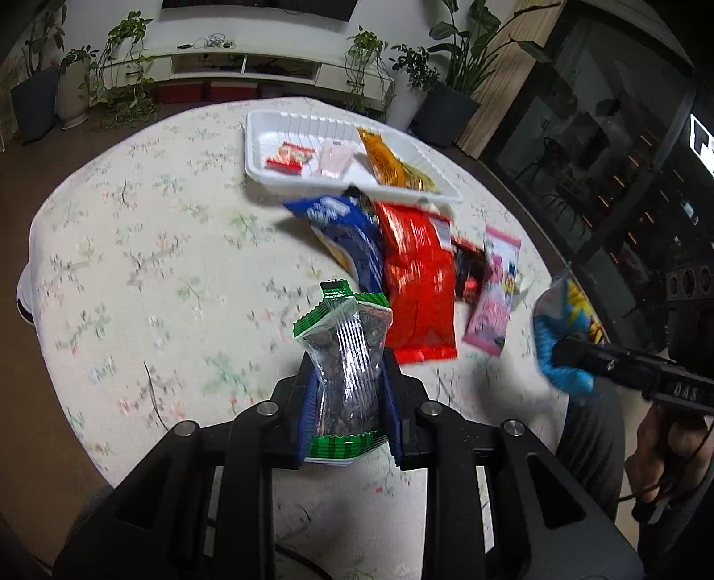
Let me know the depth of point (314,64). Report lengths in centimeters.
137.9 cm
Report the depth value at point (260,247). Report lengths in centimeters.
21.7 cm
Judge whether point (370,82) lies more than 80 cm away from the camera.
yes
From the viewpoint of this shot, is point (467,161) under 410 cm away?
yes
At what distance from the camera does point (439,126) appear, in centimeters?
184.4 cm
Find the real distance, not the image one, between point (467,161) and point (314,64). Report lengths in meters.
1.555 m
